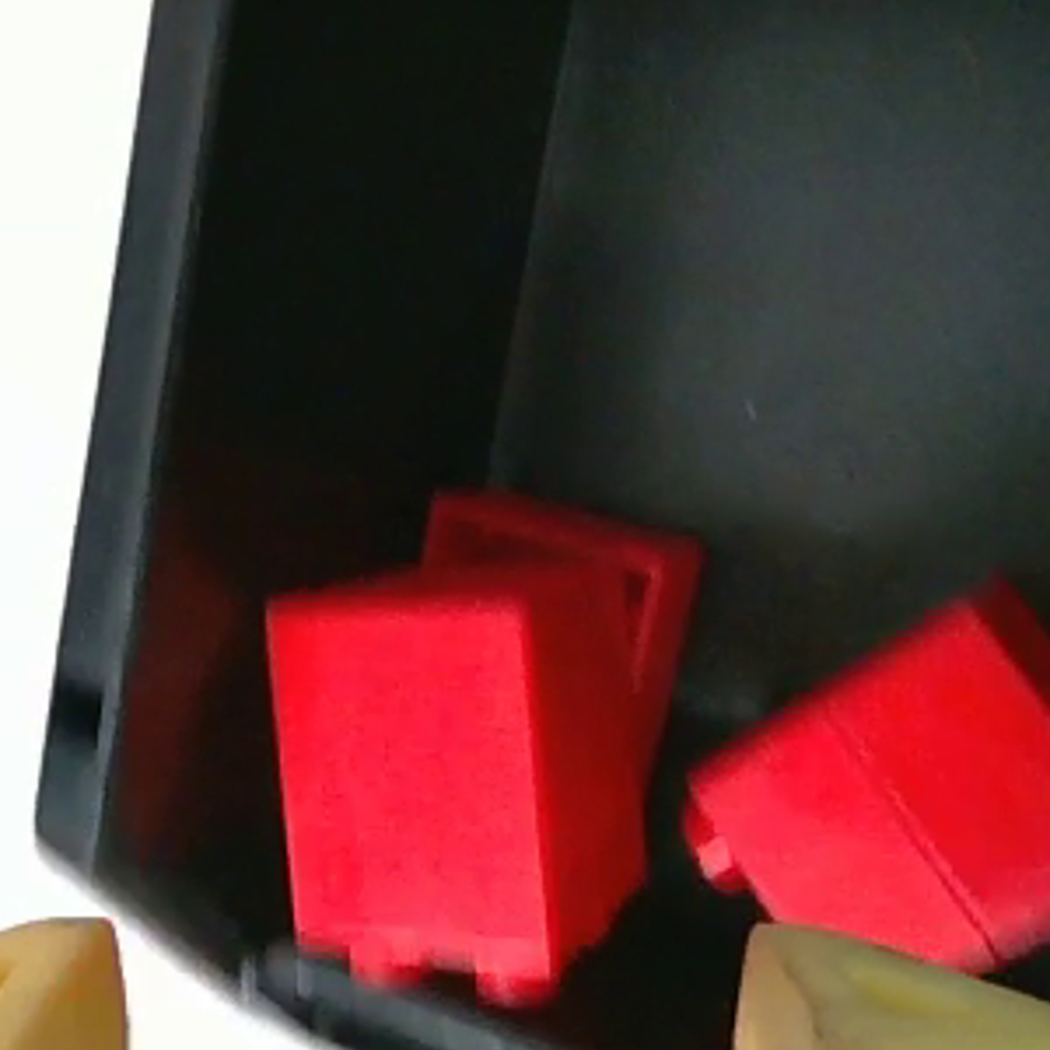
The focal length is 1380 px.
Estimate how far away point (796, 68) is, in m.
0.177
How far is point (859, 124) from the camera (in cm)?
17.4
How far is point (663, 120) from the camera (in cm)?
18.5
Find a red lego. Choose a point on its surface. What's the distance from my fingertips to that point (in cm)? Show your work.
Where the fingertips would meet: pixel (433, 988), depth ≈ 9.4 cm
Red lego: pixel (446, 698), depth ≈ 14.5 cm
Ahead = object depth - fingertip depth = 14.5 - 9.4 = 5.1 cm
Right of the fingertips ≈ 0.2 cm
Down from the fingertips ≈ -1.2 cm
Total distance = √(ahead² + right² + down²) = √(5.1² + 0.2² + (-1.2)²) = 5.2 cm
